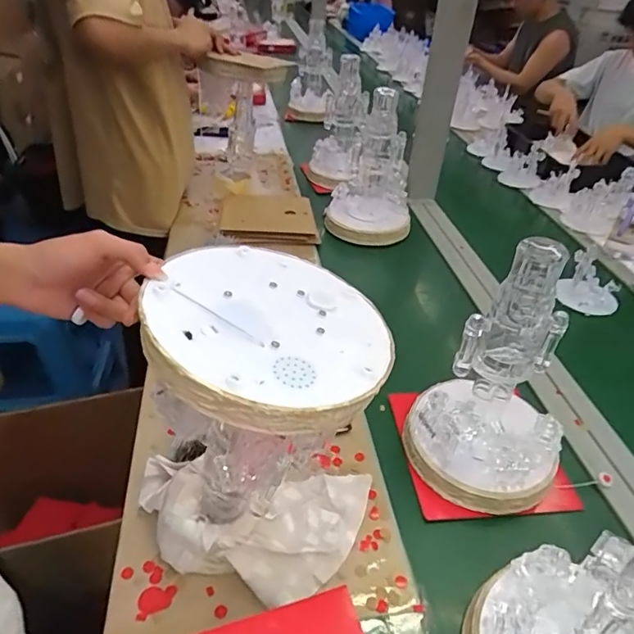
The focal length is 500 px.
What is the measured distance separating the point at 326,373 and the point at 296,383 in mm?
30

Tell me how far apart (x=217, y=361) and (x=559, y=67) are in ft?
6.185

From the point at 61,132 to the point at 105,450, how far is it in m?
0.795

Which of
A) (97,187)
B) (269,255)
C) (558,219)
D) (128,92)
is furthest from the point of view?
(558,219)

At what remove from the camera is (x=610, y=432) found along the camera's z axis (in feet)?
2.534

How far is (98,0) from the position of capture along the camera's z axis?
0.806m

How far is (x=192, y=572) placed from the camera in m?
0.560

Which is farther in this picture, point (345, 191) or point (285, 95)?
point (285, 95)

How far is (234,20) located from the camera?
2288 mm

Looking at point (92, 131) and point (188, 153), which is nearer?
point (92, 131)

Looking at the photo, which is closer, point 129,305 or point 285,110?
point 129,305

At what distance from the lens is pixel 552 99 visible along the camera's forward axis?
170.6cm

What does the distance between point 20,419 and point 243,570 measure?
107.0 centimetres

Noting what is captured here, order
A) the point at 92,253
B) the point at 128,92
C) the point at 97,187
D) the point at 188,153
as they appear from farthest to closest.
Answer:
the point at 188,153, the point at 97,187, the point at 128,92, the point at 92,253

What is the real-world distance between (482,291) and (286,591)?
84.2cm

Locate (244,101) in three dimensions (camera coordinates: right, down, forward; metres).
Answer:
(-0.186, -0.551, 1.279)

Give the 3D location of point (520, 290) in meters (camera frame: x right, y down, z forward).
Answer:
(0.229, -0.030, 0.562)

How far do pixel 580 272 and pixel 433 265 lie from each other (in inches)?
12.10

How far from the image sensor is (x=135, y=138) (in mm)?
1095

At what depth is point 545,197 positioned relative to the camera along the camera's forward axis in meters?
1.423

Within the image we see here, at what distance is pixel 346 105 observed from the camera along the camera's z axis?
1.503 metres

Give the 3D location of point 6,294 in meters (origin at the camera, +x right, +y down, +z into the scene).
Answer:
(-0.246, -0.018, 0.395)

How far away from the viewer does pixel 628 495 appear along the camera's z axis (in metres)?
0.680
